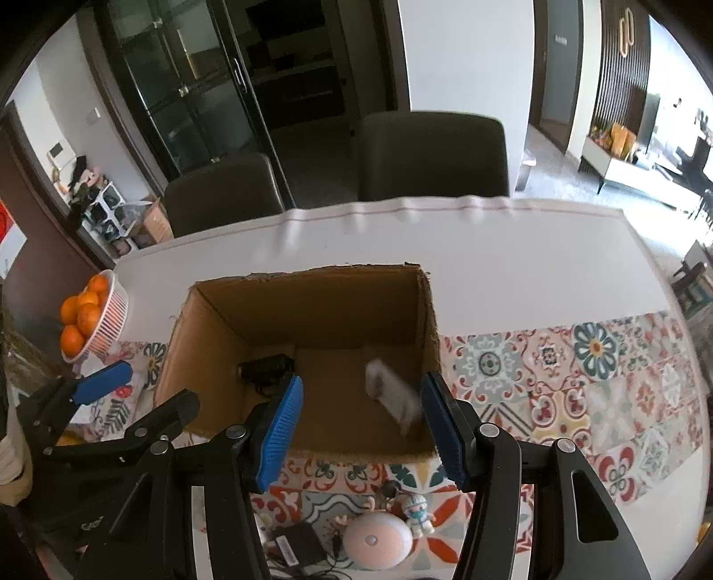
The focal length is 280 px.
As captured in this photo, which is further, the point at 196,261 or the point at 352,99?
the point at 352,99

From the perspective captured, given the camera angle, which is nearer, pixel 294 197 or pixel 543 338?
pixel 543 338

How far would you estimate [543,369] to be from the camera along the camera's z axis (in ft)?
0.96

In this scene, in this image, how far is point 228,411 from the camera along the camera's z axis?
11.49 inches

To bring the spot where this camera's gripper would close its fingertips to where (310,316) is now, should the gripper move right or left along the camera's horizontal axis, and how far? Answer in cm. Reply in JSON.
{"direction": "left", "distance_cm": 5.3}

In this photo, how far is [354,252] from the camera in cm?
44.9

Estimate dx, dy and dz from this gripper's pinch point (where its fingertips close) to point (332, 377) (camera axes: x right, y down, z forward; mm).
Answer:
(-35, 49, 197)

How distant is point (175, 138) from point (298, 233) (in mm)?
1444

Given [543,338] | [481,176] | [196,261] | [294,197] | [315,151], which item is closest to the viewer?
[543,338]

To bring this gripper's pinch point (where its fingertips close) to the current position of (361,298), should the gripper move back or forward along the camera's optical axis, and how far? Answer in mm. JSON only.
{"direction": "forward", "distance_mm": 117}

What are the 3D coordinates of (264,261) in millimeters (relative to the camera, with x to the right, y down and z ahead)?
(-174, -84, 474)

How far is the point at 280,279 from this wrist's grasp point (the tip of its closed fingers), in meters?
0.14

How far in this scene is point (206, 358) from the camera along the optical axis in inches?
10.45

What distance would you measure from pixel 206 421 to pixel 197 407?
15.5 cm

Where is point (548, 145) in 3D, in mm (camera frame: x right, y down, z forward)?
(1975, -1700, 2010)

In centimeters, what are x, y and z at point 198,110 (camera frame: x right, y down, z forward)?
(-88.0, -106.9, 101.3)

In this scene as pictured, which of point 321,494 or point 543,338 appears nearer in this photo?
point 321,494

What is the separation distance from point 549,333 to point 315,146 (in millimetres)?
2594

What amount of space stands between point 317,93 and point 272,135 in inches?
29.24

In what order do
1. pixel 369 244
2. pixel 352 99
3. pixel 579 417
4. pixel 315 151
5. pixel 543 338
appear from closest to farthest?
pixel 579 417 → pixel 543 338 → pixel 369 244 → pixel 352 99 → pixel 315 151

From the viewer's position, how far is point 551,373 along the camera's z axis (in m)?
0.29

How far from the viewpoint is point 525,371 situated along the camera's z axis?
0.978ft

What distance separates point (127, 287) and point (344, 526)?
2.380ft

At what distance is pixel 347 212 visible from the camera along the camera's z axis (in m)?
0.51

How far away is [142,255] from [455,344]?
2.653 feet

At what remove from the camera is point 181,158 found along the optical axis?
4.105 ft

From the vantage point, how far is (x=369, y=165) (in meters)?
0.62
